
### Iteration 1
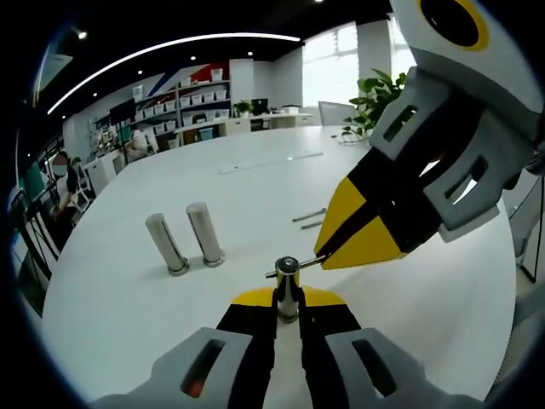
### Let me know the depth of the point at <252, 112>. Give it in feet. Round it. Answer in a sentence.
The camera is separated from the point at <252, 112> by 10 feet.


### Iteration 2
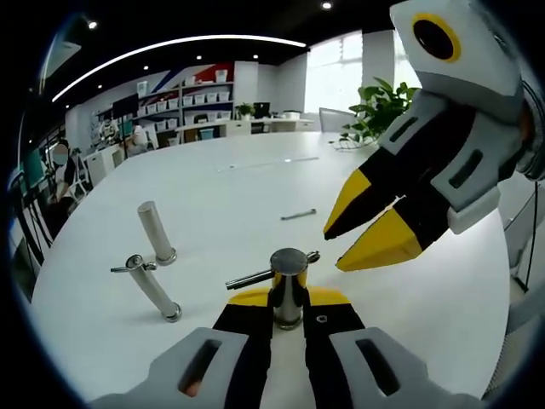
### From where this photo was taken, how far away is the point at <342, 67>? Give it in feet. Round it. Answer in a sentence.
The camera sees the point at <342, 67> at a depth of 8 feet.

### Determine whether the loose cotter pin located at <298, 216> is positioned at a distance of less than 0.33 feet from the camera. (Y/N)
N.

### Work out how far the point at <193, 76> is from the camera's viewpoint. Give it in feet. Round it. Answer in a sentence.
Seen from the camera, the point at <193, 76> lies at a depth of 12 feet.

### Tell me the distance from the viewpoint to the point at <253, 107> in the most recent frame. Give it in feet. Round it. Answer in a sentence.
The point at <253, 107> in the most recent frame sits 10 feet from the camera.


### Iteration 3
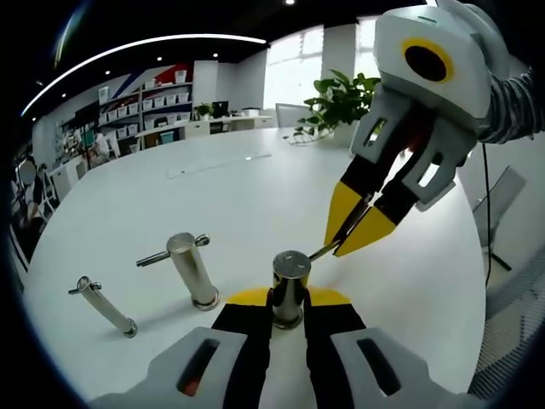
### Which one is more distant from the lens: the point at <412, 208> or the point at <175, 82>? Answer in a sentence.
Comparing the point at <412, 208> with the point at <175, 82>, the object at greater depth is the point at <175, 82>.

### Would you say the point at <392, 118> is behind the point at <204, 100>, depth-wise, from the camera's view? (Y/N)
N.

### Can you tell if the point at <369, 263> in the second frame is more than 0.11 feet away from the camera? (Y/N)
Y.

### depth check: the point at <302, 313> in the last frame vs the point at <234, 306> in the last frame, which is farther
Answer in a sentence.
Of the point at <302, 313> in the last frame and the point at <234, 306> in the last frame, the one sitting further away is the point at <302, 313> in the last frame.

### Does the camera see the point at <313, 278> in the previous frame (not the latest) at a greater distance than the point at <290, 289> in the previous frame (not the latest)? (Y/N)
Y.

